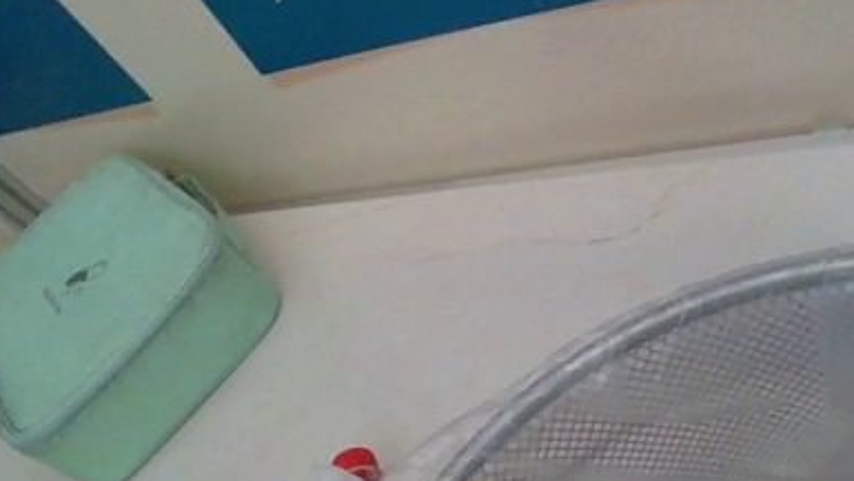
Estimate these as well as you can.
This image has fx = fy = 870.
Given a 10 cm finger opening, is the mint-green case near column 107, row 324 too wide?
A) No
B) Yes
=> B
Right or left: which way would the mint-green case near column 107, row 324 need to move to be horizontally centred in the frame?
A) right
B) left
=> A
